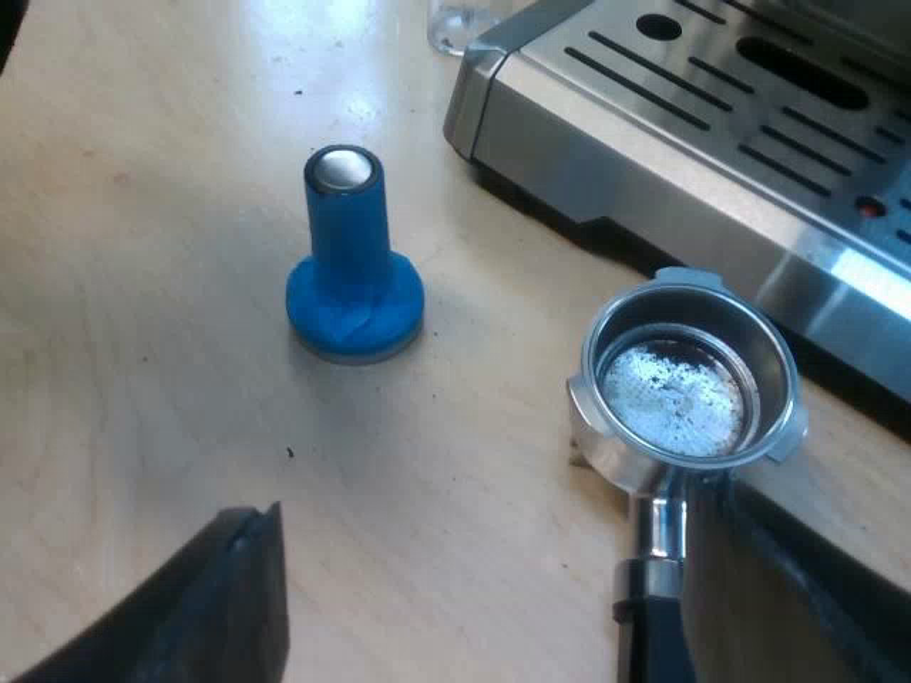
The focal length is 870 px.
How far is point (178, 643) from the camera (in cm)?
7.9
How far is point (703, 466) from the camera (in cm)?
22.5
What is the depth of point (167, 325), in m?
0.32
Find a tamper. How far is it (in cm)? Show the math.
Location: (353, 263)
Endpoints: (355, 147), (355, 359)
Apparent size = 359 - 147 = 212 px
True size ≈ 7.3 cm
Distance from the camera = focal length × true size / apparent size = 870 × 7.3 / 212 = 30.0 cm
